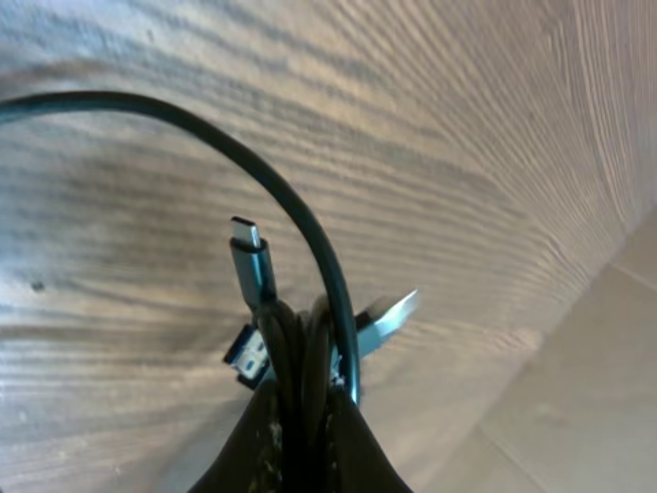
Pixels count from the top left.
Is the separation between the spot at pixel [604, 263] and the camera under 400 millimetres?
no

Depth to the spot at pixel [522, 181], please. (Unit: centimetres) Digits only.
35.3

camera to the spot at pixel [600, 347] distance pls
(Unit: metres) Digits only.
0.778

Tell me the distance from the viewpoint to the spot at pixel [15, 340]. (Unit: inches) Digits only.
5.9

